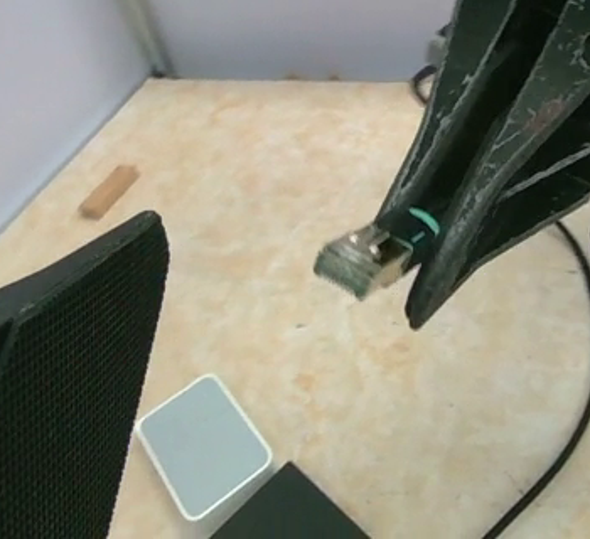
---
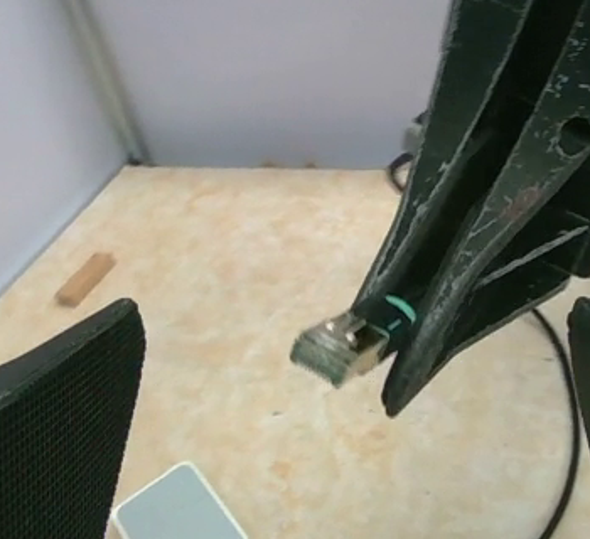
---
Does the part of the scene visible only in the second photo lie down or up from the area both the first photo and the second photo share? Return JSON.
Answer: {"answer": "up"}
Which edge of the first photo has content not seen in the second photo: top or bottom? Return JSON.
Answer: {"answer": "bottom"}
